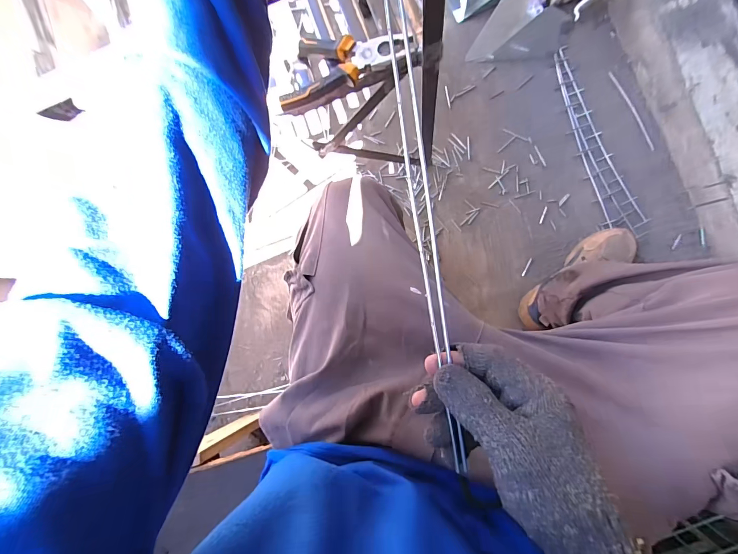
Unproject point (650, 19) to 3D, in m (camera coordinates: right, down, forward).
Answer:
(0.571, -0.522, 0.705)

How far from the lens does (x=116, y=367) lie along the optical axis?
0.13m

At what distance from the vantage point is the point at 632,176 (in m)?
0.83

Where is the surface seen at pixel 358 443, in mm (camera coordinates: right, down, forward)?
(-11, 167, 350)

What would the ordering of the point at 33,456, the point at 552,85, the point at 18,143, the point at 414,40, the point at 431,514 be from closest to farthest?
the point at 33,456
the point at 431,514
the point at 414,40
the point at 18,143
the point at 552,85

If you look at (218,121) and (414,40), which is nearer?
(218,121)

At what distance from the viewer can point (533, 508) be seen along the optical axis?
205 mm

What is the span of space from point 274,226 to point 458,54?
1.984ft

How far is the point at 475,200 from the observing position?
0.80m

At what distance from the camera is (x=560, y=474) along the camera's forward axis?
203 mm

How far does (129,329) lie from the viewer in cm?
13.6

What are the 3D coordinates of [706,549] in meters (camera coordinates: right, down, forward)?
(0.538, 0.433, 0.554)

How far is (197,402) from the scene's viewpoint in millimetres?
171

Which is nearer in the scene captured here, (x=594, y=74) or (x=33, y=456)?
(x=33, y=456)

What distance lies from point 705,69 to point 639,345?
0.72 metres

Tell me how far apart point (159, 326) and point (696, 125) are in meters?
0.97

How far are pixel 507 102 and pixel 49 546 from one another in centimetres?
94.8

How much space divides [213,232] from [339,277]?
0.800ft

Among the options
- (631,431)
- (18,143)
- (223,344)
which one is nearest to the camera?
(223,344)

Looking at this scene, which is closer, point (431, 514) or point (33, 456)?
point (33, 456)

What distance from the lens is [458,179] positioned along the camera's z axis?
0.81 meters

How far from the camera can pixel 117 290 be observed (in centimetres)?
14.7

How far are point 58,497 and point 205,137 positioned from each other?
16.6 centimetres
